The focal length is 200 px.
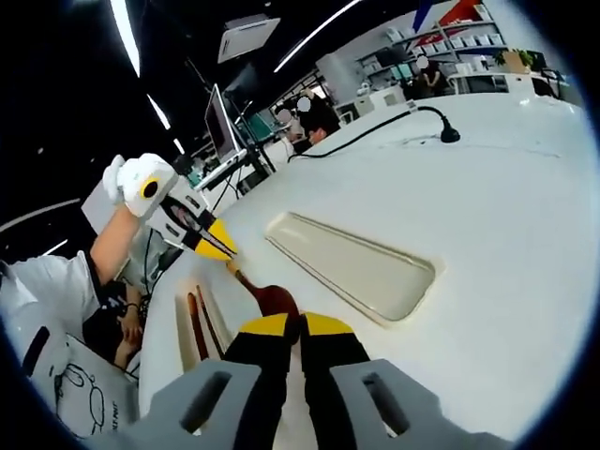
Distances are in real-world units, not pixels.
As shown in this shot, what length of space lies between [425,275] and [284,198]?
1.016ft

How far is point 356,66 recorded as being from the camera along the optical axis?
3.857m

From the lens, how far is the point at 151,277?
2.006 metres

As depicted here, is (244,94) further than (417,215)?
Yes

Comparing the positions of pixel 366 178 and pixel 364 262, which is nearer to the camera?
pixel 364 262

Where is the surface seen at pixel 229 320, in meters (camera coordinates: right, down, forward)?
(-0.071, 0.099, 0.179)

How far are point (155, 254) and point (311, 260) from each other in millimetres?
2853

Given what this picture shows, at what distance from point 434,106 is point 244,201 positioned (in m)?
0.686

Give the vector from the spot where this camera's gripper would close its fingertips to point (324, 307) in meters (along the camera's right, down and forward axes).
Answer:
(0.009, 0.007, 0.012)

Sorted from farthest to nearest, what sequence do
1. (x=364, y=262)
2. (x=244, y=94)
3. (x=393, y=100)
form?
1. (x=393, y=100)
2. (x=244, y=94)
3. (x=364, y=262)

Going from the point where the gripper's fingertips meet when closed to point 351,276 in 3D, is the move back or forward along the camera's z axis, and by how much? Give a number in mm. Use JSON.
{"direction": "forward", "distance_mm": 23}

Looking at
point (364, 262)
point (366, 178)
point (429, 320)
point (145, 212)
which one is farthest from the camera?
point (366, 178)

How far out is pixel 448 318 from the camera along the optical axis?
0.080 meters

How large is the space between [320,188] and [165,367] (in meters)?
0.356

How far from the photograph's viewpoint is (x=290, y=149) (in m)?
1.893

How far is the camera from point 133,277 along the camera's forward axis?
6.619ft

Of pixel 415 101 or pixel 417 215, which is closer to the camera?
pixel 417 215

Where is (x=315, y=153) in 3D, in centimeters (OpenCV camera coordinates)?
(5.4, -22.0, 58.1)

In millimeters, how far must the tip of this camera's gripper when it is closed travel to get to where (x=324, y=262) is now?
59

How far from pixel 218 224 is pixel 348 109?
11.352 feet

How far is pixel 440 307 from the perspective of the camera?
8.9 cm

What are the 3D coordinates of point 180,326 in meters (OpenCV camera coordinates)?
(-0.136, 0.119, 0.177)

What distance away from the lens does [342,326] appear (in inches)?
3.50

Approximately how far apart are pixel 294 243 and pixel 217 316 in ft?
0.414

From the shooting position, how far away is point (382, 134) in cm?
42.2

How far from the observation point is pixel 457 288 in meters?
0.090

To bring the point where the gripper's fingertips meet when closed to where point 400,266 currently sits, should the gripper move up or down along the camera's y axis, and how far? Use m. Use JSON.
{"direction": "up", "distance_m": 0.024}
